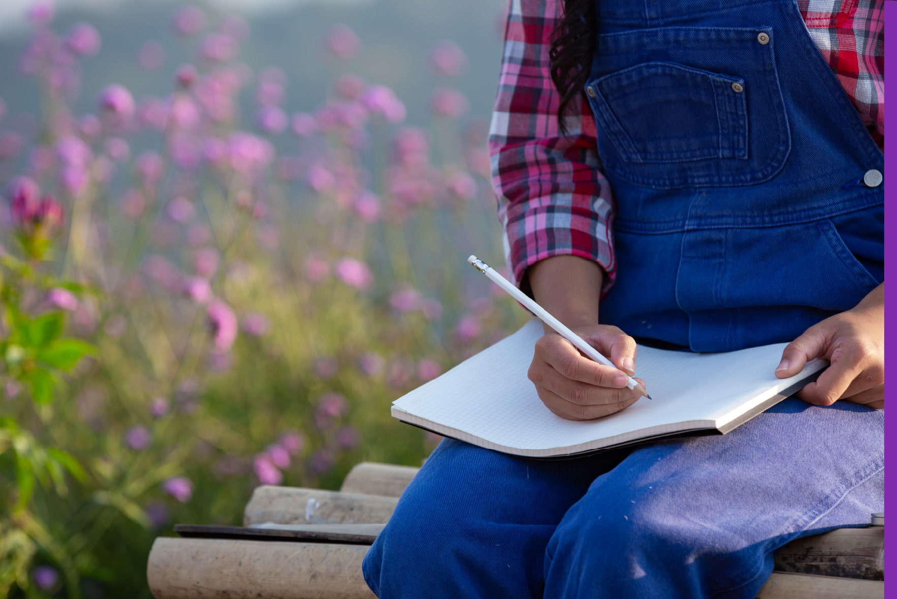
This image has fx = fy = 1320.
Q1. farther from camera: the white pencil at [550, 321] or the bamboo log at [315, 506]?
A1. the bamboo log

